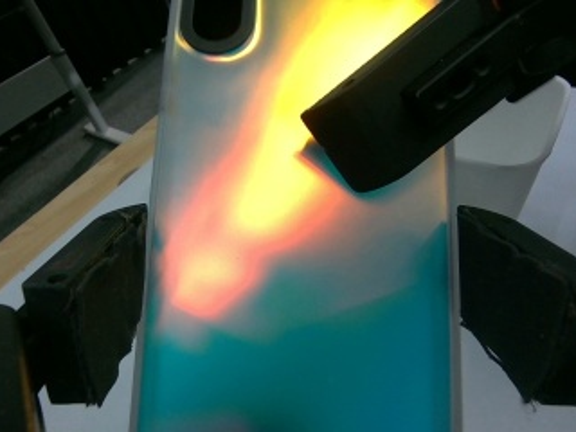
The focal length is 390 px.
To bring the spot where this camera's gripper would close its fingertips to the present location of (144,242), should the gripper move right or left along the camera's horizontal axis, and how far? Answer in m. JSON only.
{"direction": "left", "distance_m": 0.032}

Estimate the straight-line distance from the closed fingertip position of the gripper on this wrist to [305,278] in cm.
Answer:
3.3

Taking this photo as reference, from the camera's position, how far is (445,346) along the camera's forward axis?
8.3 centimetres

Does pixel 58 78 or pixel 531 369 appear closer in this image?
pixel 531 369

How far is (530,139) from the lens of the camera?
0.869 feet

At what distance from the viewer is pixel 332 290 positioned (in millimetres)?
82

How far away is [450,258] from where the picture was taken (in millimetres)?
84

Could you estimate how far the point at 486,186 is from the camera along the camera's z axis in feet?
0.71

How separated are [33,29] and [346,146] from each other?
2049mm

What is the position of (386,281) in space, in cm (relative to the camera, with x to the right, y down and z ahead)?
(2.0, 1.4, 8.2)

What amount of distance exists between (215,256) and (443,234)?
48 millimetres

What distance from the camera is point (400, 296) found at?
0.271 feet

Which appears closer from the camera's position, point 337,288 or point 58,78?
point 337,288

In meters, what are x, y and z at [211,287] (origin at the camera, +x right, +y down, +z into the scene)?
(-0.016, 0.015, 0.080)

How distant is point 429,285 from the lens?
83 millimetres

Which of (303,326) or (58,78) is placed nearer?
(303,326)

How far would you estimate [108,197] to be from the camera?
0.40 m

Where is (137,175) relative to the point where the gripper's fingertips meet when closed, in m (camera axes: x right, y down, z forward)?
(-0.167, -0.052, 0.304)

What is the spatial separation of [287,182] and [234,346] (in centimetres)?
3.6

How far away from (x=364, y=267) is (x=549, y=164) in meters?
0.32

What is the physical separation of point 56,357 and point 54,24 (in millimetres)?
2349

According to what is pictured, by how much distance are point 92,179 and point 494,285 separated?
48.0 centimetres

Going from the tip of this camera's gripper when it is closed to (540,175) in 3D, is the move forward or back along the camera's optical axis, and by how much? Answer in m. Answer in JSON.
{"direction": "forward", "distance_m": 0.209}

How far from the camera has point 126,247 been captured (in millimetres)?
75

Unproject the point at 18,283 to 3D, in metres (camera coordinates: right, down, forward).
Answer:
(-0.241, 0.061, 0.334)
